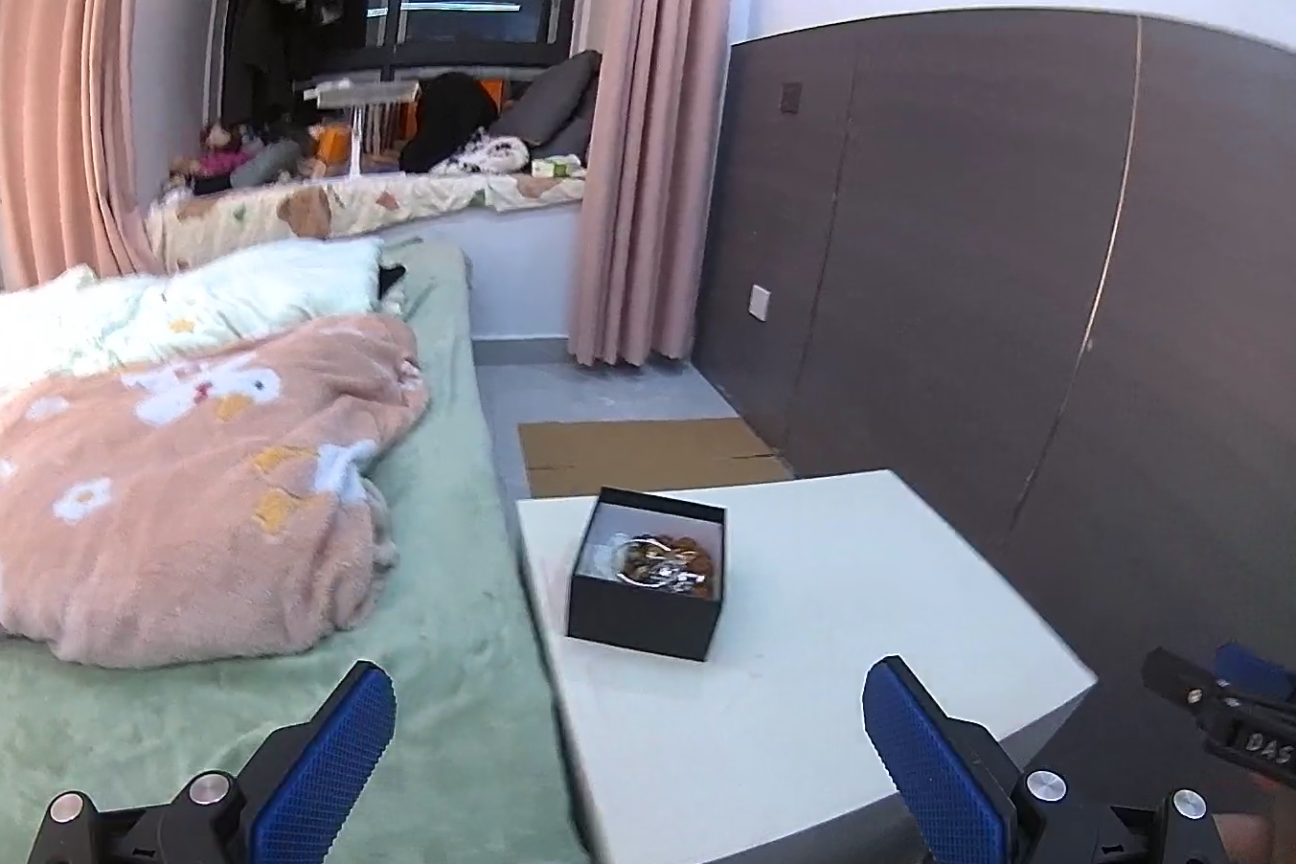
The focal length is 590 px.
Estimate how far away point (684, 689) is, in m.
0.39
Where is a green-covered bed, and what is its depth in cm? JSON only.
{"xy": [176, 681], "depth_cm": 31.9}
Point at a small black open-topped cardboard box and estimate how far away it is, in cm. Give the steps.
Position in the image: (641, 619)
Opposite edges: (576, 560), (723, 588)
Size in pixels = sqrt((723 - 576)^2 + (588 - 560)^2) = 150 px
Actual size ≈ 11.2 cm
Distance from the camera = focal length * actual size / size in pixels = 590 * 11.2 / 150 = 44.1 cm
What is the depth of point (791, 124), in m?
1.32
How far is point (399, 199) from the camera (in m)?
1.58
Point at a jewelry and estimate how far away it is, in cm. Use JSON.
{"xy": [659, 561], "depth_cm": 45.7}
